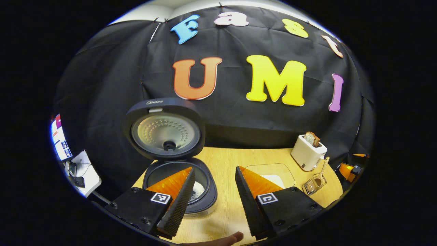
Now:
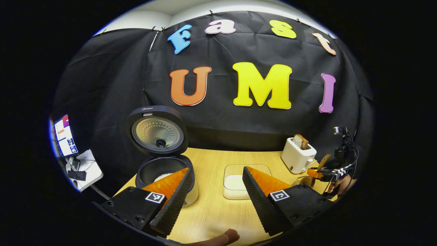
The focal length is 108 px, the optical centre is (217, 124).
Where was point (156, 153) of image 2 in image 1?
[162, 157]
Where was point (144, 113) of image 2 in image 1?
[150, 108]
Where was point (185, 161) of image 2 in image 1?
[197, 164]
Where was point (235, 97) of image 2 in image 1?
[249, 91]
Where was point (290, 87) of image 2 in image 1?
[304, 84]
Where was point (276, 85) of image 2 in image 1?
[291, 82]
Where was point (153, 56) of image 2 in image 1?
[154, 47]
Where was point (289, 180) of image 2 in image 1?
[302, 178]
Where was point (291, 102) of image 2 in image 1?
[304, 99]
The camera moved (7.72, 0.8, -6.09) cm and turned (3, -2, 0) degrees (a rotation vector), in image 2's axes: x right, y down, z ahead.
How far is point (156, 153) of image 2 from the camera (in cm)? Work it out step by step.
In image 1: (162, 157)
Lens distortion: too large to triangulate
Estimated depth ~ 36.7 cm
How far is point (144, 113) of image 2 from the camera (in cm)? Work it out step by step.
In image 1: (150, 108)
Lens distortion: too large to triangulate
Estimated depth ~ 25.2 cm
